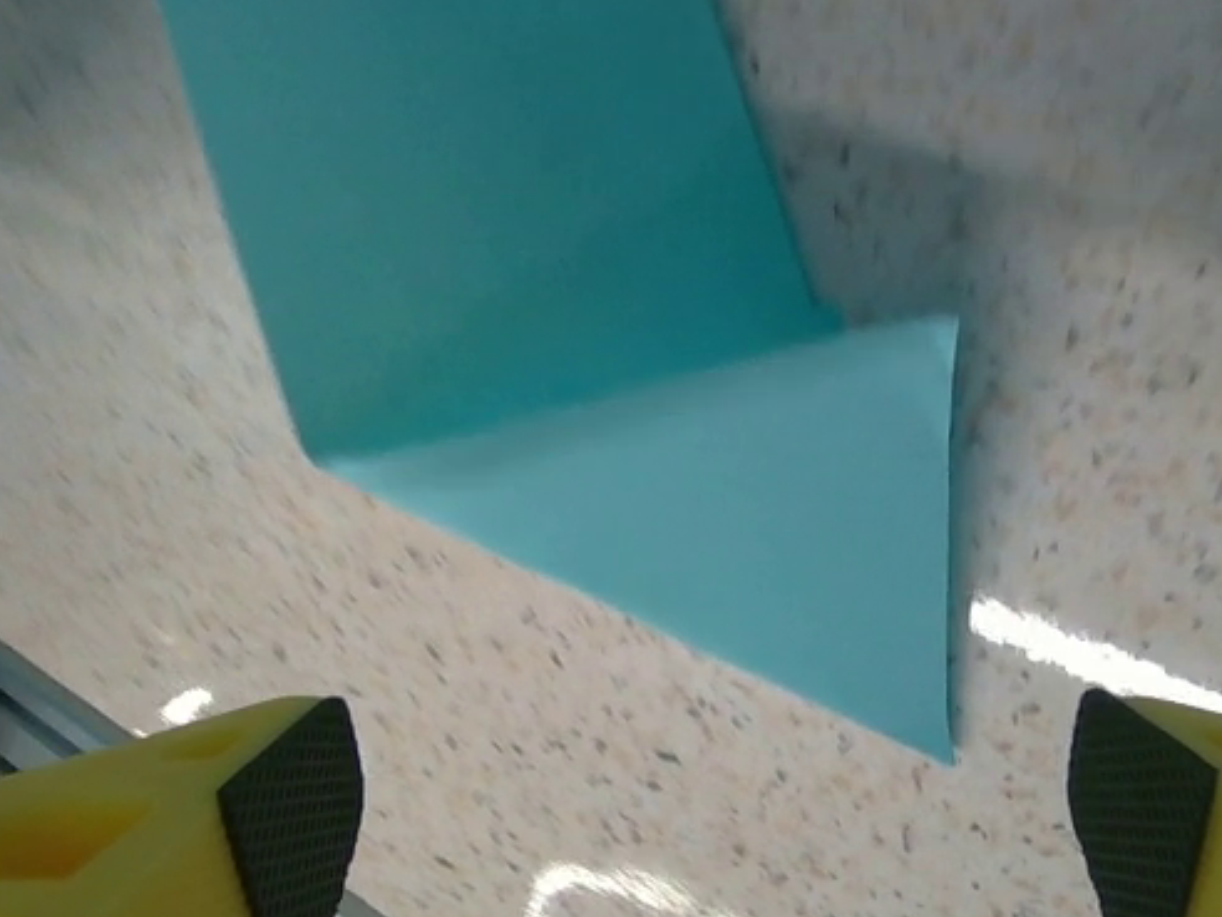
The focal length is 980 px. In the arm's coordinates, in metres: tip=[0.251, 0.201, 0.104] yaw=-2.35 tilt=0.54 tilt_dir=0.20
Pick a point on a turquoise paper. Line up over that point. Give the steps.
Turquoise paper: at (545, 324)
Spot straight below the gripper: (927, 511)
Gap right in the picture ≈ -0.046 m
Gap up in the picture ≈ 0.034 m
Picture right, in the arm's axes = (cos(yaw), sin(yaw)) = (cos(-2.35), sin(-2.35)) = (-0.703, -0.711)
Picture up, in the arm's axes = (-sin(yaw), cos(yaw)) = (0.711, -0.703)
Move = gap right × picture right + gap up × picture up = -0.046 × (-0.703, -0.711) + 0.034 × (0.711, -0.703) = (0.057, 0.009) m
Target = tip + move = (0.251, 0.201) + (0.057, 0.009) = (0.308, 0.210) m
Length of the move = √(0.057² + 0.009²) = 0.058 m
Already lined up (within 0.02 m)? 0.058 ≥ 0.02, so no
